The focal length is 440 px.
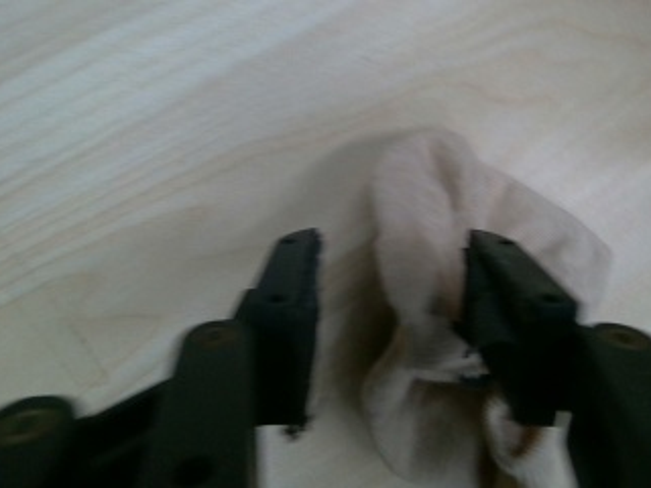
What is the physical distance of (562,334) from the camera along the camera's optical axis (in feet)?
0.233

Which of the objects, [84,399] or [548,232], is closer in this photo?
[548,232]

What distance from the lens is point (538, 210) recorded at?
4.92 inches

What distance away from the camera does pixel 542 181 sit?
0.145 metres

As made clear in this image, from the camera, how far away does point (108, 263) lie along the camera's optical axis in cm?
13.9

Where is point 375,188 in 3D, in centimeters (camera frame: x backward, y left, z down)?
(-11.2, -1.3, -1.4)

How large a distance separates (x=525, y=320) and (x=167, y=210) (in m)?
0.108

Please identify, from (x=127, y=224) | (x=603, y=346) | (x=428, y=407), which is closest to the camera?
(x=603, y=346)

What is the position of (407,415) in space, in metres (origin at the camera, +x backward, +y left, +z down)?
(-0.116, -0.022, 0.046)

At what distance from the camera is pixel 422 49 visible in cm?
13.8

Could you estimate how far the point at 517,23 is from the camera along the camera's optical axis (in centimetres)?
13.9

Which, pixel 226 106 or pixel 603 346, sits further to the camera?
pixel 226 106

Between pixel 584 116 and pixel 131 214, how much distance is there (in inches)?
5.94

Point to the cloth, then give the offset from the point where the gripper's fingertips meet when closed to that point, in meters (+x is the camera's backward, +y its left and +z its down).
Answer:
[434,306], offset (0.013, -0.007, 0.007)

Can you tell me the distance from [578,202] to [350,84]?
0.088m

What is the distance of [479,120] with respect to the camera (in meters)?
0.141

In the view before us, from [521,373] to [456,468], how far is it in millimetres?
57

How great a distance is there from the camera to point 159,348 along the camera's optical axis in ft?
0.468
